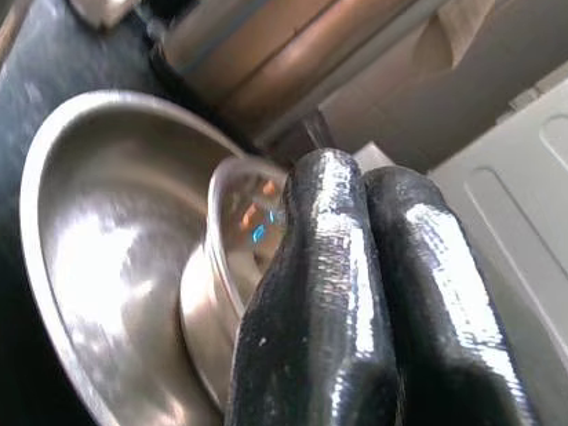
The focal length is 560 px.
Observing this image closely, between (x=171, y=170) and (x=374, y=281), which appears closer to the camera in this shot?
(x=374, y=281)

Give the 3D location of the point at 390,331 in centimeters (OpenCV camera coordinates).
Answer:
(1.2, 1.3, 6.3)

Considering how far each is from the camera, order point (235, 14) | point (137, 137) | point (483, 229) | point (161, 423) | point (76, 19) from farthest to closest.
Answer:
1. point (483, 229)
2. point (235, 14)
3. point (76, 19)
4. point (137, 137)
5. point (161, 423)

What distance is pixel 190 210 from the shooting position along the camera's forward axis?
0.913 ft

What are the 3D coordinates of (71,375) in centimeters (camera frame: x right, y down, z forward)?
(-5.3, 4.0, 14.0)

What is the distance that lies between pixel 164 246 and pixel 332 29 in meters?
0.20

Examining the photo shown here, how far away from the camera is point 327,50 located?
37.6 centimetres

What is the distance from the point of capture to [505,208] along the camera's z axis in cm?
50.9

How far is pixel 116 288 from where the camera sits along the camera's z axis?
0.699 ft

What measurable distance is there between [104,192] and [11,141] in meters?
0.04

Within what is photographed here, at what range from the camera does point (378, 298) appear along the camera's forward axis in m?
0.06

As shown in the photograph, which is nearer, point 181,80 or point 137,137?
point 137,137

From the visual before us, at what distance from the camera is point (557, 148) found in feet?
1.64

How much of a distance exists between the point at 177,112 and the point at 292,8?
0.450 feet

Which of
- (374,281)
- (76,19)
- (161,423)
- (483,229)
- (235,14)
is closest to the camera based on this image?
(374,281)

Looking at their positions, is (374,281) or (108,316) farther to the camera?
(108,316)

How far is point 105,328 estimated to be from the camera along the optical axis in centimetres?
19.8

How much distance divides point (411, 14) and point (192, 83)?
15.9 cm

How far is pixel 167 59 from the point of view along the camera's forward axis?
367 millimetres

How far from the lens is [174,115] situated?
26.4cm

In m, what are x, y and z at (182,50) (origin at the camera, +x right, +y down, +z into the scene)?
(-0.069, -0.111, 0.366)

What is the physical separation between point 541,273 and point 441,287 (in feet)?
1.47

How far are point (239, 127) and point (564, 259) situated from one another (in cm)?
28.6
